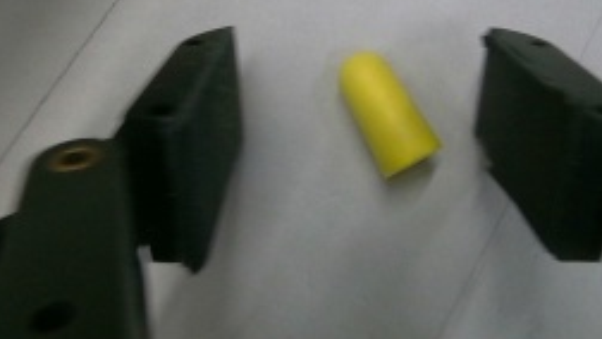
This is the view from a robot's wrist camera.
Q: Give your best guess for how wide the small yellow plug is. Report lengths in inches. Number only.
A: 0.4
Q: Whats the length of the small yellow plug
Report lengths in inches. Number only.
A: 1.0
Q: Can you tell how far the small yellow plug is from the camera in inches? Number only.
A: 3.8
